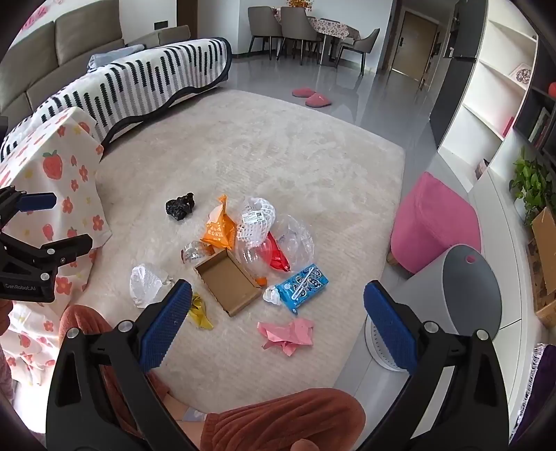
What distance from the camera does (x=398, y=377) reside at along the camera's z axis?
1.267ft

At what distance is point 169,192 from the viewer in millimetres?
697

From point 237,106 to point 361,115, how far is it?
34.19 inches

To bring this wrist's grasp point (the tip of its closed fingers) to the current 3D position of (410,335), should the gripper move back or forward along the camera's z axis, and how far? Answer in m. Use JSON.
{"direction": "back", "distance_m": 0.066}

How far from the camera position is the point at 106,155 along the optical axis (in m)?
0.825

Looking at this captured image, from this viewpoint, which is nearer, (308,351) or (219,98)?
(308,351)

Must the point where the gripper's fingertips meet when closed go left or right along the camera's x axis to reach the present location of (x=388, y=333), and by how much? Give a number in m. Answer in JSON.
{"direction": "right", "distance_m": 0.051}

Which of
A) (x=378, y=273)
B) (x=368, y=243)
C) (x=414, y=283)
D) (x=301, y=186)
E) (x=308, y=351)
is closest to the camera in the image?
(x=414, y=283)

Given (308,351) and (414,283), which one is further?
(308,351)

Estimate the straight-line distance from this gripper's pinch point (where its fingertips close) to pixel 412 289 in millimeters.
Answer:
364

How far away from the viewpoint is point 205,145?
2.900 ft

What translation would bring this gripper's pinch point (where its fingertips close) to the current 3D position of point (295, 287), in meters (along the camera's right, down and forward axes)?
(0.041, 0.118, 0.366)

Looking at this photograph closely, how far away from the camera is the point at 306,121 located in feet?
3.606

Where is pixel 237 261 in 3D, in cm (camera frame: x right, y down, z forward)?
(-10.2, 9.7, 52.8)

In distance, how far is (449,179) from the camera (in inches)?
38.39

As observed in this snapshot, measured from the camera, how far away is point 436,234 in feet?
1.333

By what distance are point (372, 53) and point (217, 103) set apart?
3.383 meters

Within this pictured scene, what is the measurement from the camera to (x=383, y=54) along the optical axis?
9.147 feet

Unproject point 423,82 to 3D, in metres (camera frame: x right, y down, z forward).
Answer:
(3.951, -3.825, 3.838)

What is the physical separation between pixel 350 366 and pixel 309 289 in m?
0.232

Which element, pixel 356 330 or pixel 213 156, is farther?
pixel 213 156

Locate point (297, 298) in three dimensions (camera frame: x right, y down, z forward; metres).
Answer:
(0.047, 0.177, 0.478)

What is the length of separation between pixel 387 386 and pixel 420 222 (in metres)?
0.432

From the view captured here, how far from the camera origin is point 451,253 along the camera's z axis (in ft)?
1.079

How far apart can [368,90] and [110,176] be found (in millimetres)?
2453

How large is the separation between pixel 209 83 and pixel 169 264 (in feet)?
4.199

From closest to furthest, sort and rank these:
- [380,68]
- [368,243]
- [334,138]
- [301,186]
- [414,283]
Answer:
[414,283] < [368,243] < [301,186] < [334,138] < [380,68]
